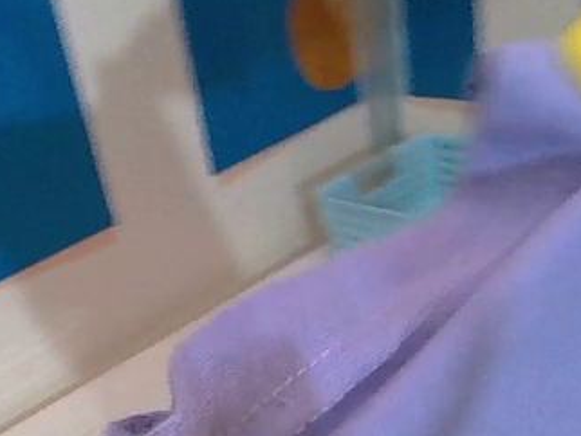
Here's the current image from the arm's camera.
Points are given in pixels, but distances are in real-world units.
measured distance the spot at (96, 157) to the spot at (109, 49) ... 3.9 in
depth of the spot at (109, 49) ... 24.9 in
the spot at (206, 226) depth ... 29.8 in
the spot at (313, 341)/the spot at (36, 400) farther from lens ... the spot at (36, 400)
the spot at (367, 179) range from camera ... 33.0 in
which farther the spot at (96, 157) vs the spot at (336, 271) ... the spot at (96, 157)
